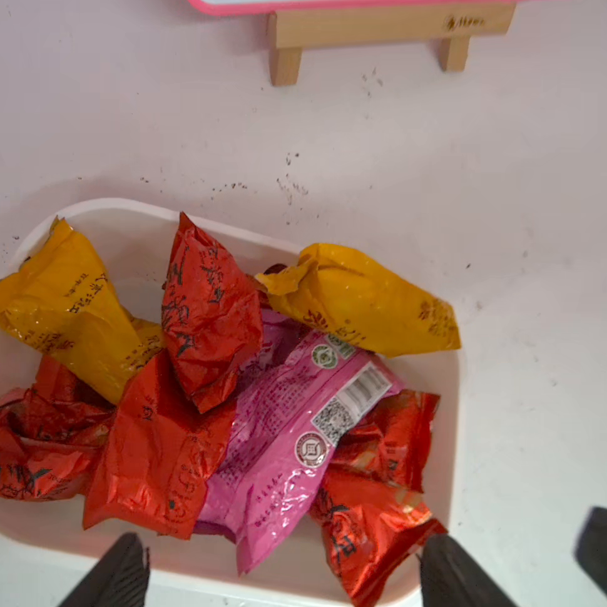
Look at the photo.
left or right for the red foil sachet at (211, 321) Left
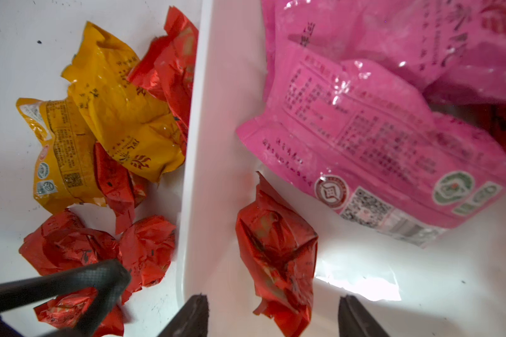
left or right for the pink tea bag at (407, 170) Right
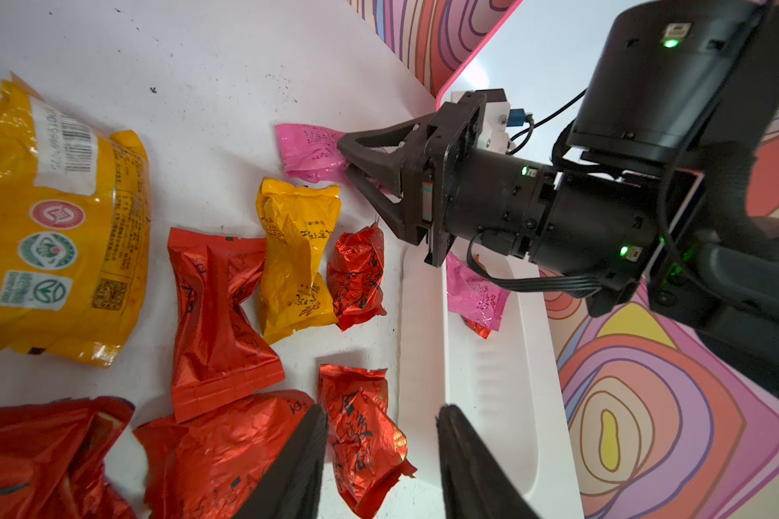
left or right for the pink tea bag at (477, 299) Right
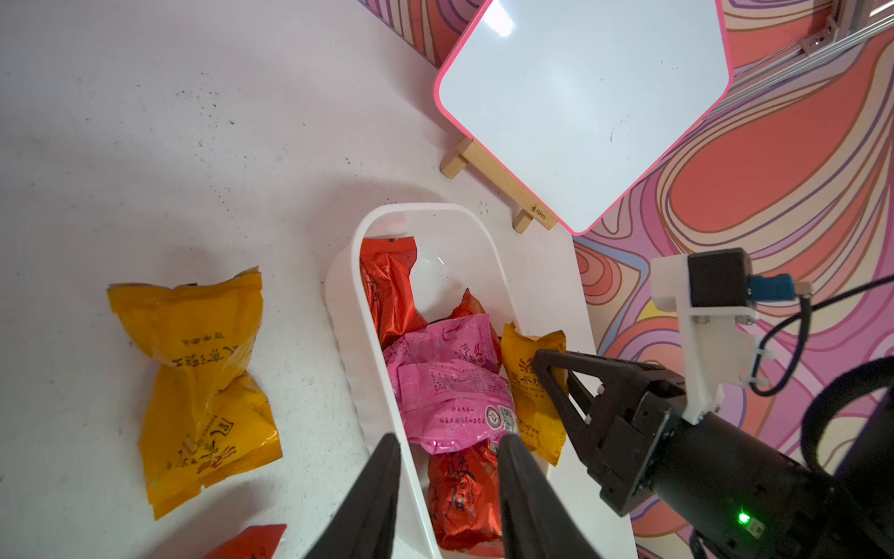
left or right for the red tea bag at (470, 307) Right
